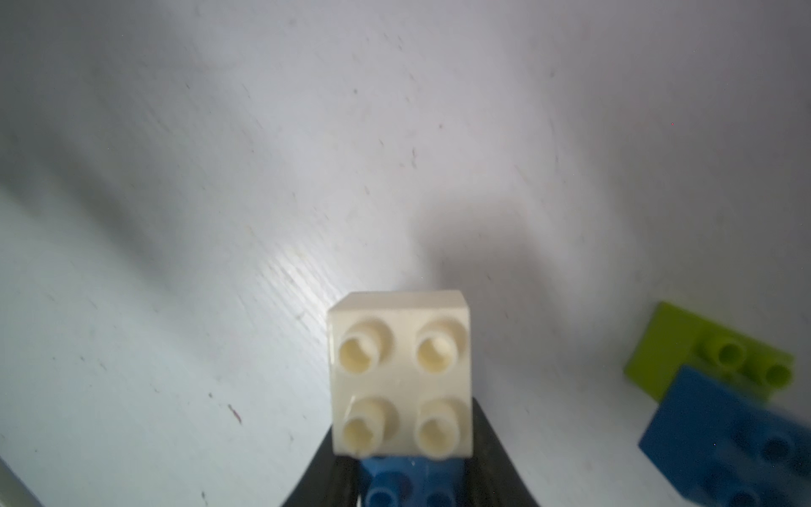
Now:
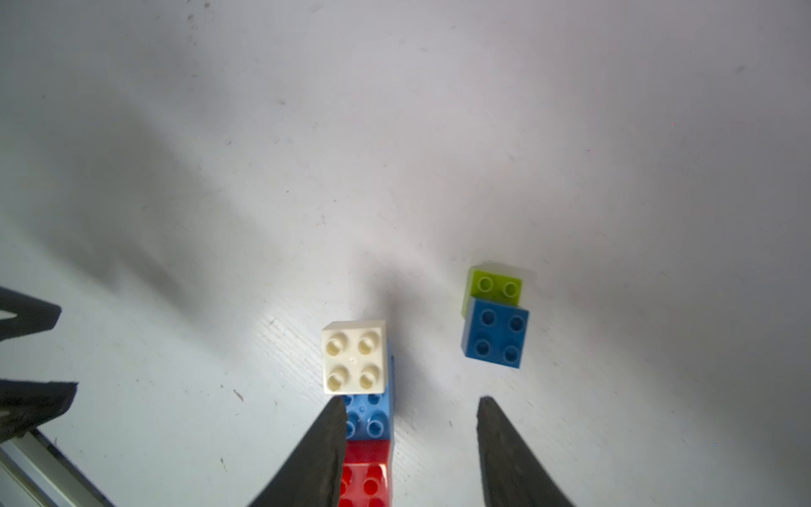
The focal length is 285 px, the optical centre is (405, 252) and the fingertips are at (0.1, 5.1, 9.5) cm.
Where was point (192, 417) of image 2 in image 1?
[163, 429]
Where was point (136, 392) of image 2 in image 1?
[78, 376]
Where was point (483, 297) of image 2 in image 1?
[711, 374]
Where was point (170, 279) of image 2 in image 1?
[130, 214]
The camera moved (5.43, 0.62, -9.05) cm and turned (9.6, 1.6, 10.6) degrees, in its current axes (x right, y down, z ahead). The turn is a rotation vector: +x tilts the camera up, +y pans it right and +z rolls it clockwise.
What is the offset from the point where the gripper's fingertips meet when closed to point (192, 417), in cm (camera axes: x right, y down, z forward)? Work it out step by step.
Same point in image 1: (163, 429)
Lens distortion: small
Without the rotation = (163, 429) rotated by (-9.6, -1.6, -10.6) degrees = (159, 563)
Disparity in y = 563 − 417 = 146 px
Pixels from centre = 563 − 252 = 311 px
Depth = (focal length × move down − pixels from centre × move ahead) ÷ disparity = (285 × 0.62 − 311 × (-9.05)) ÷ 146 = (176.7 − (-2814.55)) ÷ 146 = 2991.25 ÷ 146 = 20.5 cm
Right of the camera ≈ -15.4 cm
Down from the camera ≈ 11.1 cm
Offset = (right, down, depth) − fingertips = (-15.4, 11.1, 20.5) − (0.1, 5.1, 9.5) = (-15.5, 6.0, 11.0) cm
Between the fingers? no
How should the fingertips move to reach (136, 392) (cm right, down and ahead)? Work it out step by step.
Same point in image 1: (78, 376)
Lens distortion: small
Without the rotation = (78, 376) rotated by (-9.6, -1.6, -10.6) degrees = (56, 515)
Disparity in y = 515 − 392 = 123 px
Pixels from centre = 515 − 252 = 263 px
Depth = (focal length × move down − pixels from centre × move ahead) ÷ disparity = (285 × 0.62 − 263 × (-9.05)) ÷ 123 = (176.7 − (-2380.15)) ÷ 123 = 2556.85 ÷ 123 = 20.8 cm
Right of the camera ≈ -19.7 cm
Down from the camera ≈ 9.6 cm
Offset = (right, down, depth) − fingertips = (-19.7, 9.6, 20.8) − (0.1, 5.1, 9.5) = (-19.8, 4.5, 11.3) cm
Between the fingers? no
